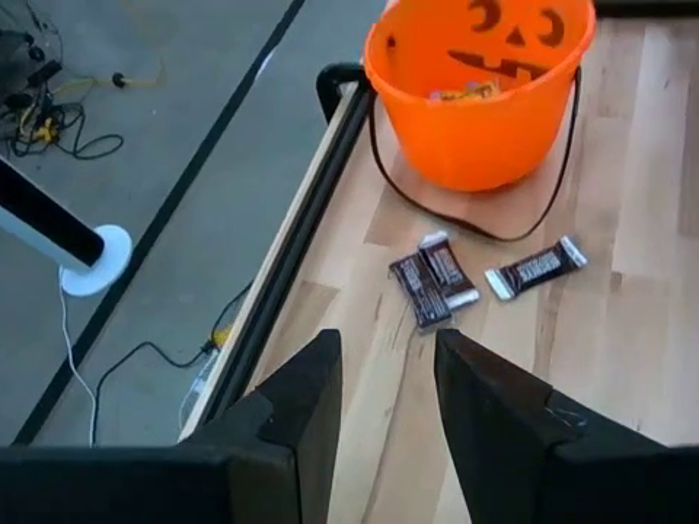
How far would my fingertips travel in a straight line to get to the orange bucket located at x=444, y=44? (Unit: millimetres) 442 mm
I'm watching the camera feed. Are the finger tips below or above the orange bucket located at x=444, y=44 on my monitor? below
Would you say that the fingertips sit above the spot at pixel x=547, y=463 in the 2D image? yes
